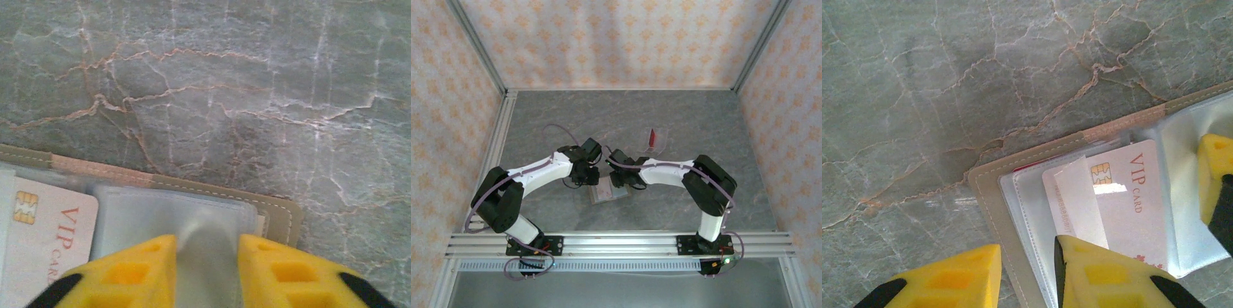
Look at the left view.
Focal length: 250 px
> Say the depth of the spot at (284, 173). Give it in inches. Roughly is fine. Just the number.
4
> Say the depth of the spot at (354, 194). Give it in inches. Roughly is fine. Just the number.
4
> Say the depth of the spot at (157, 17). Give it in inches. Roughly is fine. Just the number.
4
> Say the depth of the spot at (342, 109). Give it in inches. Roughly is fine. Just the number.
4
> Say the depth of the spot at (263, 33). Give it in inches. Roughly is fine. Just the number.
4
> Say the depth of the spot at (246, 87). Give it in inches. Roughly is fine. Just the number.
4
